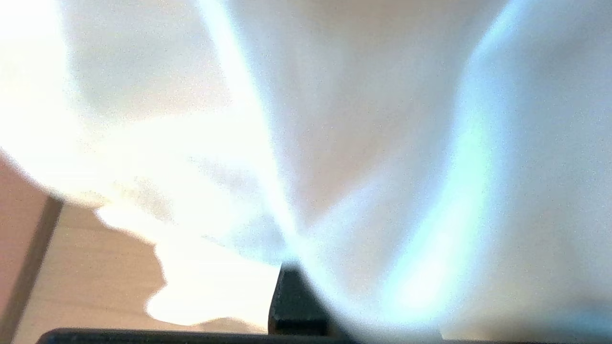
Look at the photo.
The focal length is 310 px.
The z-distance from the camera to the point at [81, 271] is 86.0 cm.
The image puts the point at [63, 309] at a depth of 83.4 cm.
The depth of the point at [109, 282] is 84.1 cm.
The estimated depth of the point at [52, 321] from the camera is 82.2 cm.
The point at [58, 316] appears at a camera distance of 83.2 cm.
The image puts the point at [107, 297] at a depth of 83.0 cm.
